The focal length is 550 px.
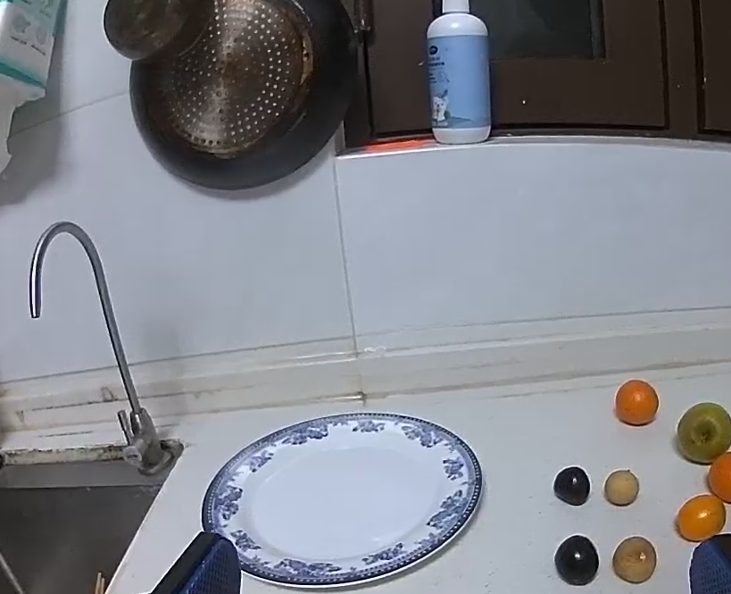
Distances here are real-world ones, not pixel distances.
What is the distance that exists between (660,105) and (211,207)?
501 mm

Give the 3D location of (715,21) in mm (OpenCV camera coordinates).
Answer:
(388, -350, 497)

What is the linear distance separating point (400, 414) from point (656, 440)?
0.770 ft

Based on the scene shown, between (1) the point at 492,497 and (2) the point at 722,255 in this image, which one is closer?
(1) the point at 492,497

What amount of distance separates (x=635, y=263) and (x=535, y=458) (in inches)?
9.74

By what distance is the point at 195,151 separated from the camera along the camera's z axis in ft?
1.61

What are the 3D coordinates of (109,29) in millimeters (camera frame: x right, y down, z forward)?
(-232, -239, 406)

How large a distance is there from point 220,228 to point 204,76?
0.16 m

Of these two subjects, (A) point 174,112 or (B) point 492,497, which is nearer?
(B) point 492,497

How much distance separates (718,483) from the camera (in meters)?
0.32

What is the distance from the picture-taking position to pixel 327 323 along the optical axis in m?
0.57

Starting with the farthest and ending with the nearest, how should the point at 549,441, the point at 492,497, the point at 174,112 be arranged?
the point at 174,112, the point at 549,441, the point at 492,497

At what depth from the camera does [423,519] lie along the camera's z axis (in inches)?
14.17

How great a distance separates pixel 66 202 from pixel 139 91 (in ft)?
0.53

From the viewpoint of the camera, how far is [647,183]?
19.74 inches

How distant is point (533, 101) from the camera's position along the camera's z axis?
555 millimetres

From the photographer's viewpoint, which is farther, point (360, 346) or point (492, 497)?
point (360, 346)

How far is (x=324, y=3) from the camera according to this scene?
0.45 metres

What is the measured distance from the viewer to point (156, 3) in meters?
0.40

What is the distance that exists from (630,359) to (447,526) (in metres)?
0.32

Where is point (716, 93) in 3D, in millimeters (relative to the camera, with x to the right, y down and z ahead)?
(396, -261, 523)

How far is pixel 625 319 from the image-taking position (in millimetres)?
544

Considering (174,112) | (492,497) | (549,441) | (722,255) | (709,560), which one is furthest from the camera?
(722,255)
